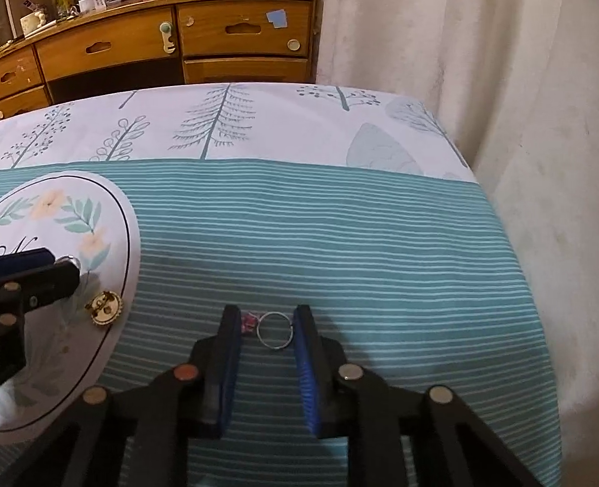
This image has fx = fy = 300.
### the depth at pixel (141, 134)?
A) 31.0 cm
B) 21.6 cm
B) 21.6 cm

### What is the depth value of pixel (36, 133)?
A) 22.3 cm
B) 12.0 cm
A) 22.3 cm

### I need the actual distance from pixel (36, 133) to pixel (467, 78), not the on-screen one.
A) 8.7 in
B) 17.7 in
B) 17.7 in

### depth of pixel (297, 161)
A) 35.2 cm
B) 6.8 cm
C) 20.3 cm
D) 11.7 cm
C) 20.3 cm

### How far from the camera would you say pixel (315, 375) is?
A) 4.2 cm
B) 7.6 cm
B) 7.6 cm

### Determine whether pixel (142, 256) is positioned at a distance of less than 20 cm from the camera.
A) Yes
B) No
A) Yes

